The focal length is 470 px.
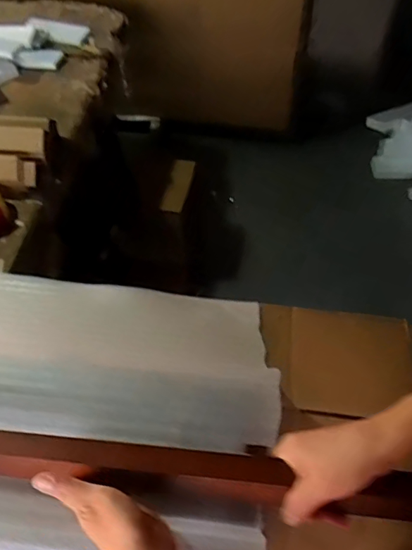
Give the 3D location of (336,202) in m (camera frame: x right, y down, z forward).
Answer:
(0.513, -0.276, 1.898)

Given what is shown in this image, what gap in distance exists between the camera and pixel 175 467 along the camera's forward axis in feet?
1.343

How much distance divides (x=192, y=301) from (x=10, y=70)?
0.839m

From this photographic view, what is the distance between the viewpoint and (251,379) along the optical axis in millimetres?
554

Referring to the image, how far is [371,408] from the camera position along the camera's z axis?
2.377 feet

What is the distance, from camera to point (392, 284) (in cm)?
172.3

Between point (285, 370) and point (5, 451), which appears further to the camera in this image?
point (285, 370)

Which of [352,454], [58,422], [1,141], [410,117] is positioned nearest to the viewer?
[352,454]

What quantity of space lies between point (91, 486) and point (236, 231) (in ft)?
5.086

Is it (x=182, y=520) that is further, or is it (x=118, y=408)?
(x=118, y=408)

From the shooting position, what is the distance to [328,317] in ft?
2.499

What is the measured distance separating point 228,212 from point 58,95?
2.735 feet

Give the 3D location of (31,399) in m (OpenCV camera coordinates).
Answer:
(-0.193, 0.139, 0.509)

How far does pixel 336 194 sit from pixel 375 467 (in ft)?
5.369

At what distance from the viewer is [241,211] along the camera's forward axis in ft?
6.250

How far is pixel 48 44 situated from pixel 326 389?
1.123m

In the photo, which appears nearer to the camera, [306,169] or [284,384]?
[284,384]

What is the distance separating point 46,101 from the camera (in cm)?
120.5

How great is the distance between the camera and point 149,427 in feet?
1.600

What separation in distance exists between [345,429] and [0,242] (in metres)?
0.767

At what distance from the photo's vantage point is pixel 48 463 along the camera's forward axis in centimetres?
41.6

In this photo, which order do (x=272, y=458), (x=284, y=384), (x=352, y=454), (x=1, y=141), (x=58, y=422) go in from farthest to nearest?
(x=1, y=141) > (x=284, y=384) > (x=58, y=422) > (x=272, y=458) > (x=352, y=454)

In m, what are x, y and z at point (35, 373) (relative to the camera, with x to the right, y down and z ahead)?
(-0.192, 0.112, 0.520)
